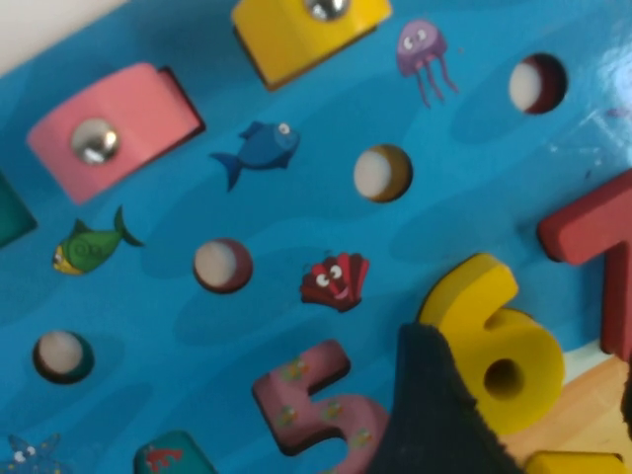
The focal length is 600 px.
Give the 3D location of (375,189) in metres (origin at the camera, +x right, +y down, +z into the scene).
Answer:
(0.012, -0.011, 0.126)

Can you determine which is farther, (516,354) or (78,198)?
(516,354)

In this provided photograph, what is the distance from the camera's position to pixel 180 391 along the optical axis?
13.1cm

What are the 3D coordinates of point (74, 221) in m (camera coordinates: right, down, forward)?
(-0.048, -0.004, 0.120)

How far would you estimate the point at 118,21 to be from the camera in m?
0.112

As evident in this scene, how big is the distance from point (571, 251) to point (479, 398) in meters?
0.036

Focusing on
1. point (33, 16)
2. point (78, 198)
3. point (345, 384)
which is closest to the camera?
point (78, 198)

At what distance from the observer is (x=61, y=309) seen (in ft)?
0.406

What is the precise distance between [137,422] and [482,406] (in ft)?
0.244

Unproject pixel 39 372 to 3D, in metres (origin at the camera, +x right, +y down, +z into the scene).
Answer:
(-0.058, 0.027, 0.127)

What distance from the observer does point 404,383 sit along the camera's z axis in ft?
0.281

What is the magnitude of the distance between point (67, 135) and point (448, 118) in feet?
0.238

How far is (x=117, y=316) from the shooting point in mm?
125

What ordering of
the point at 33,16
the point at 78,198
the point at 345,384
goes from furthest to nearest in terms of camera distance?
the point at 345,384 > the point at 33,16 > the point at 78,198

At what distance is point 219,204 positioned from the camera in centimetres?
12.1

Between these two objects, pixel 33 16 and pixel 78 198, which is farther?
pixel 33 16

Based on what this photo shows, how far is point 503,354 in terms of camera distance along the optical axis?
0.127 m

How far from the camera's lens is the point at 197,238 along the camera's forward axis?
123 millimetres

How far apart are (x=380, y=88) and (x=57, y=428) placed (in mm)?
98

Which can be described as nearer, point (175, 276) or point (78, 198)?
point (78, 198)

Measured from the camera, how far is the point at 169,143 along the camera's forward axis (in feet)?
0.291

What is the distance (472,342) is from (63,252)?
8.5 cm

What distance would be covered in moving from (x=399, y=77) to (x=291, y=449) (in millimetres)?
85
